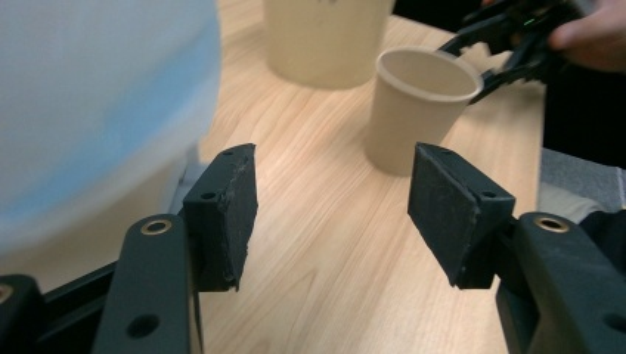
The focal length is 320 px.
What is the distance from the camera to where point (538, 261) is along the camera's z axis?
0.060 meters

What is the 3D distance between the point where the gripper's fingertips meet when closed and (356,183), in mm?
148

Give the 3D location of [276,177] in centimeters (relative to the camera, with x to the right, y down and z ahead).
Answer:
(-2.7, 0.1, 25.2)

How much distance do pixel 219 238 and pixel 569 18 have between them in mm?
378

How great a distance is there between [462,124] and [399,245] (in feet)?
0.615

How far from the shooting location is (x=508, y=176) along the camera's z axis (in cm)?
28.8

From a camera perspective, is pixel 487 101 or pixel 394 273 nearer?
pixel 394 273

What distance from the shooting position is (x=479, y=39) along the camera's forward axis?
355 millimetres

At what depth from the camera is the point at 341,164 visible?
0.272 m

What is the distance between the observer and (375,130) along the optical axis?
0.254 meters

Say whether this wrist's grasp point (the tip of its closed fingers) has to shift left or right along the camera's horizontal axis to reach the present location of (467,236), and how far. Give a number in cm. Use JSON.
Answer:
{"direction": "right", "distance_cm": 2.8}

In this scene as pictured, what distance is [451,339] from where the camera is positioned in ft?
0.588

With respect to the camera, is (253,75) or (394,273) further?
(253,75)

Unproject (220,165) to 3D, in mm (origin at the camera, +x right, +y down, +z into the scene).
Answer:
(-28, -3, 97)

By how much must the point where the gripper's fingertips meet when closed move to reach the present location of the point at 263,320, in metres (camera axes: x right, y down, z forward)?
(-0.037, 0.073, 0.064)

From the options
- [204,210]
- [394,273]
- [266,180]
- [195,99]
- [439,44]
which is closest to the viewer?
[204,210]

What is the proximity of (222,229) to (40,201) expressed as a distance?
41 millimetres

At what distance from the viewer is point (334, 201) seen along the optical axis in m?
0.242

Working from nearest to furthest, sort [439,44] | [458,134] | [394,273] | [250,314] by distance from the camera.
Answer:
[250,314]
[394,273]
[458,134]
[439,44]

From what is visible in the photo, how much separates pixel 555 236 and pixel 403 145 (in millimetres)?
180

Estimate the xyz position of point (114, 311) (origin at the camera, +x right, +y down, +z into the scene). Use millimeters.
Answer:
(-32, 22, 52)

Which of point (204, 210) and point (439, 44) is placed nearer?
point (204, 210)

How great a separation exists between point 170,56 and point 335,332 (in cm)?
15.6

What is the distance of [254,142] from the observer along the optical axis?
27.8 centimetres

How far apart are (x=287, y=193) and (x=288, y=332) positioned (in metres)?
0.099

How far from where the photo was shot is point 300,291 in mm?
190

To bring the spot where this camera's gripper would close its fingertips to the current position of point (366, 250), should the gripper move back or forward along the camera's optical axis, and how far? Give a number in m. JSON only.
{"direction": "forward", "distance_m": 0.103}
